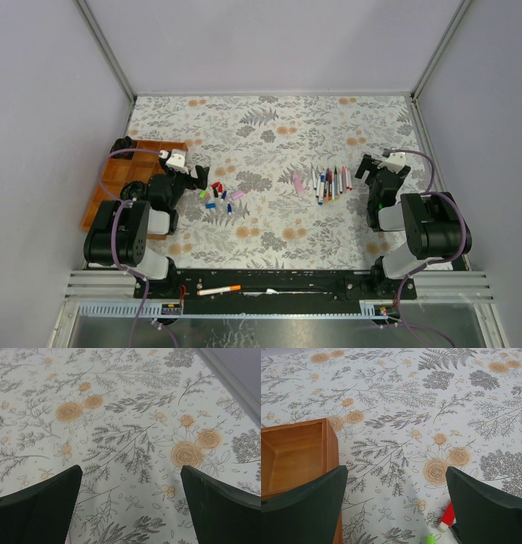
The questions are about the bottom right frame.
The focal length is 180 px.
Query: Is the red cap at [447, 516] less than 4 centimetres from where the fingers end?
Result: No.
